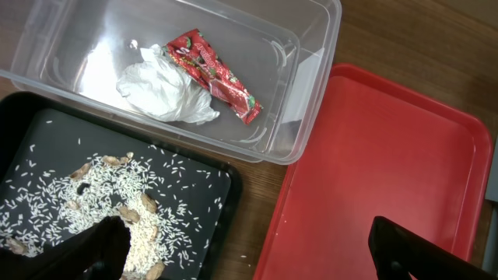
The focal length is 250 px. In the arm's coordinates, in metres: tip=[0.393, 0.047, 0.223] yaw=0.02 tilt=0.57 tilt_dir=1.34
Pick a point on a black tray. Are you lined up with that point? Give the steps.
Black tray: at (195, 186)
Where the gripper would land: (220, 184)
Offset right in the picture ≈ -0.031 m
Offset up in the picture ≈ -0.003 m
Picture right, in the arm's axes = (cos(yaw), sin(yaw)) = (cos(0.02), sin(0.02)) = (1.000, 0.020)
Picture up, in the arm's axes = (-sin(yaw), cos(yaw)) = (-0.020, 1.000)
Move = offset right × picture right + offset up × picture up = -0.031 × (1.000, 0.020) + (-0.003) × (-0.020, 1.000) = (-0.031, -0.004) m
New position = tip + move = (0.393, 0.047) + (-0.031, -0.004) = (0.362, 0.043) m
Length of the move = √((-0.031)² + (-0.004)²) = 0.031 m
Lined up (within 0.02 m)? 0.031 ≥ 0.02, so no
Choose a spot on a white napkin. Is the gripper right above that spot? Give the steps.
White napkin: at (164, 94)
Where the gripper would land: (220, 184)
Offset right in the picture ≈ -0.065 m
Offset up in the picture ≈ 0.102 m
Picture right, in the arm's axes = (cos(yaw), sin(yaw)) = (cos(0.02), sin(0.02)) = (1.000, 0.020)
Picture up, in the arm's axes = (-sin(yaw), cos(yaw)) = (-0.020, 1.000)
Move = offset right × picture right + offset up × picture up = -0.065 × (1.000, 0.020) + 0.102 × (-0.020, 1.000) = (-0.067, 0.101) m
New position = tip + move = (0.393, 0.047) + (-0.067, 0.101) = (0.326, 0.148) m
Length of the move = √((-0.067)² + 0.101²) = 0.121 m
Lined up (within 0.02 m)? 0.121 ≥ 0.02, so no
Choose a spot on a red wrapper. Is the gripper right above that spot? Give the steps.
Red wrapper: at (214, 74)
Where the gripper would land: (220, 184)
Offset right in the picture ≈ -0.011 m
Offset up in the picture ≈ 0.138 m
Picture right, in the arm's axes = (cos(yaw), sin(yaw)) = (cos(0.02), sin(0.02)) = (1.000, 0.020)
Picture up, in the arm's axes = (-sin(yaw), cos(yaw)) = (-0.020, 1.000)
Move = offset right × picture right + offset up × picture up = -0.011 × (1.000, 0.020) + 0.138 × (-0.020, 1.000) = (-0.014, 0.138) m
New position = tip + move = (0.393, 0.047) + (-0.014, 0.138) = (0.379, 0.185) m
Length of the move = √((-0.014)² + 0.138²) = 0.139 m
Lined up (within 0.02 m)? 0.139 ≥ 0.02, so no
